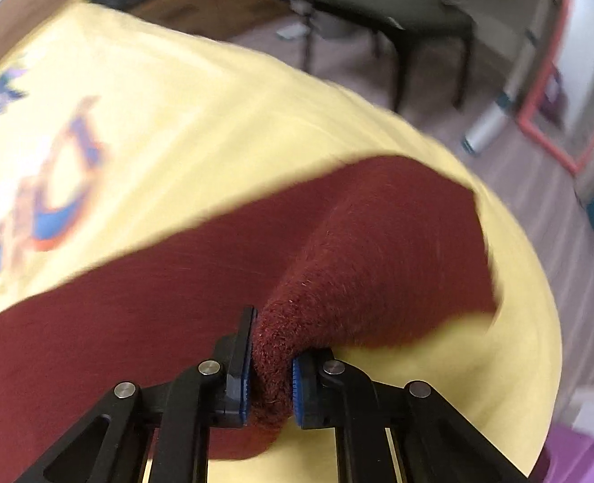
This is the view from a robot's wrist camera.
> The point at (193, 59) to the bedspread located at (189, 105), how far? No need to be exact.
approx. 4 inches
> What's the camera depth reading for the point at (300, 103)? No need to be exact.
approx. 9 inches
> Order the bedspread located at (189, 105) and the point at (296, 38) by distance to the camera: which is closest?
the bedspread located at (189, 105)
